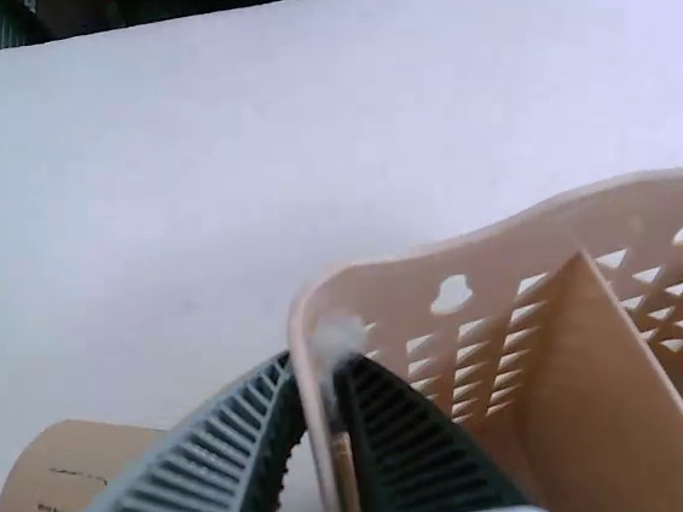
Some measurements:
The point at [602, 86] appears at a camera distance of 296 mm.
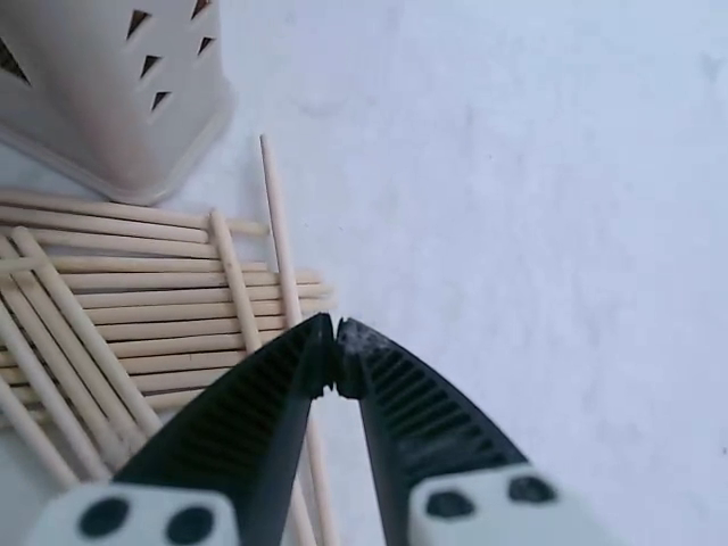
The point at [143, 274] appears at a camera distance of 186 mm.
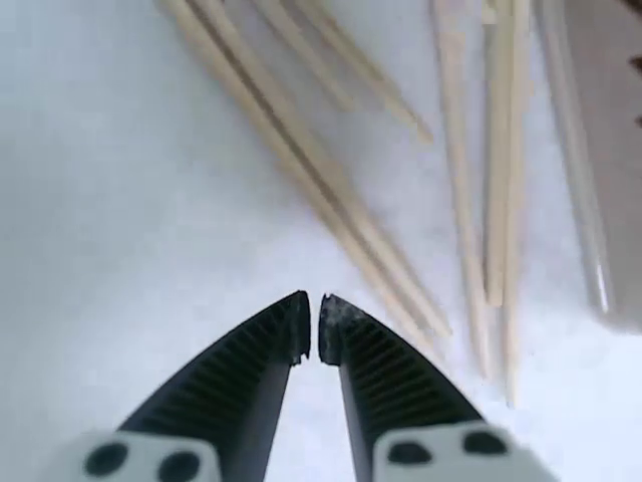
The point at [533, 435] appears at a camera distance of 189 mm.
